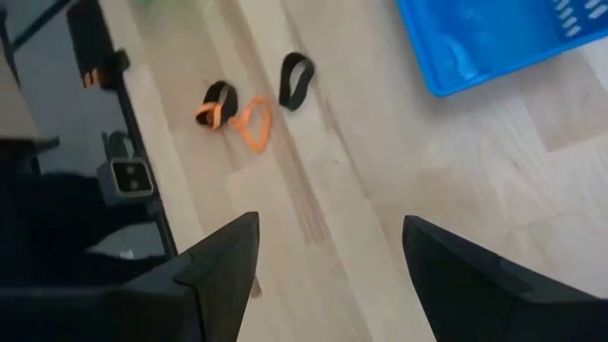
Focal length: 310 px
Q: What's the black strip near (x=290, y=100)'s width? (Unit: centimetres) Return JSON.
A: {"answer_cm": 2.7}
Q: how far between the blue basket near (x=480, y=38) and the black strip near (x=290, y=100)
(Unit: centimetres) Return JSON.
A: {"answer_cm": 16.7}
Q: Checking: how far is the blue basket from my camera right now? (Unit: centimetres) Return JSON.
A: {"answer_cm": 24.6}
Q: How far away does the black strip near (x=290, y=100) sit from the point where this was shot? (Unit: centimetres) Return JSON.
A: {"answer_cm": 29.3}
Q: Roughly how long would you say the black strip near (x=290, y=100) is? (Unit: centimetres) Return JSON.
A: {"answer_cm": 5.1}
